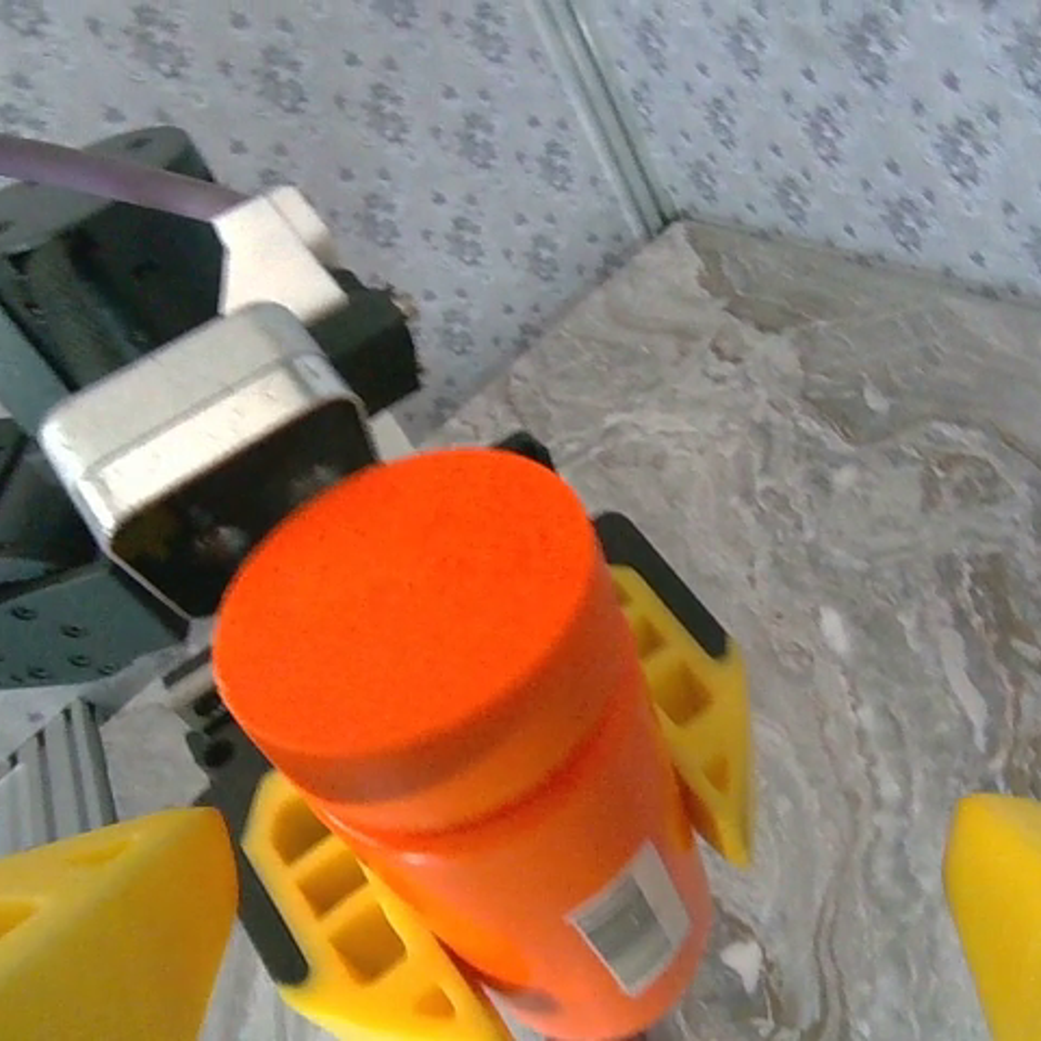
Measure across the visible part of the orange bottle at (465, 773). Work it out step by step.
Real size ≈ 4.4 cm
Endpoints: (367, 860), (627, 633)
Size in the image = √((627 − 367)² + (860 − 633)²) = 345 px
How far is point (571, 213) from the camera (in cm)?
84.1
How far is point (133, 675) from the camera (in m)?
0.778
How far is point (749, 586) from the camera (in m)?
0.520
